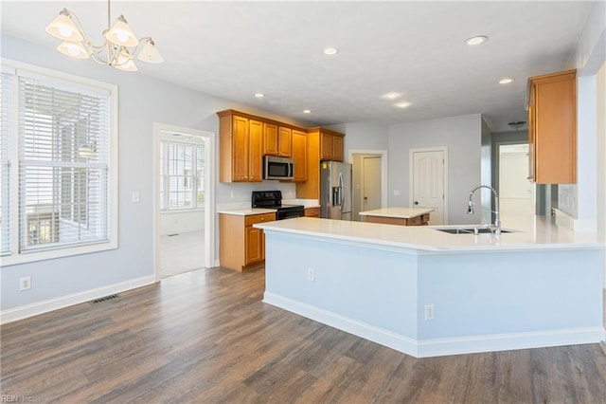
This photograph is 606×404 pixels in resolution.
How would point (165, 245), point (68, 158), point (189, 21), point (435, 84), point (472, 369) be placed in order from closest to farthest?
point (472, 369) → point (189, 21) → point (68, 158) → point (435, 84) → point (165, 245)

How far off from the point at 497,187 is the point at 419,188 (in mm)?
2719

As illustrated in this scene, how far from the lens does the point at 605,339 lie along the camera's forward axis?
2.39 metres

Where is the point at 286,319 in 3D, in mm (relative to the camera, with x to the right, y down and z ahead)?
(-156, 1102, 2893)

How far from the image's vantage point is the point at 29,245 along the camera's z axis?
2980 mm

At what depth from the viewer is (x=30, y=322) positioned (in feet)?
9.25

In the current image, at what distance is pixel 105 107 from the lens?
3.50 m

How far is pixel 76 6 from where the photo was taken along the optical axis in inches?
92.8

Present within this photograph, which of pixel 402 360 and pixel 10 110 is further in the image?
pixel 10 110

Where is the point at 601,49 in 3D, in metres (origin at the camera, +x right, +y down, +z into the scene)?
(2.16, -1.10, 2.22)

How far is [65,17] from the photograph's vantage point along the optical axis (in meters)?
1.72

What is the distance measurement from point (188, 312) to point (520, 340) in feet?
9.47

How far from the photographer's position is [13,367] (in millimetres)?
2119

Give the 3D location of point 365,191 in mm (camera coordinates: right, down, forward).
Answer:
(1565, -271, 7633)

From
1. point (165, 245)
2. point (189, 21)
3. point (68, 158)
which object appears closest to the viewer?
point (189, 21)

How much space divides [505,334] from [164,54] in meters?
4.00

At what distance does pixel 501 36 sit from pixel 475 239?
6.18 ft

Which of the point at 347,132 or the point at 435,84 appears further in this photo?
the point at 347,132

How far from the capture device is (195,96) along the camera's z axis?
4.41 m

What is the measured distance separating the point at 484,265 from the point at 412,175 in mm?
4405

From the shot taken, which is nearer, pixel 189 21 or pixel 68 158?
pixel 189 21

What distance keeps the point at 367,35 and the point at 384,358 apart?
106 inches

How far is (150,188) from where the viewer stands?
3.91 m
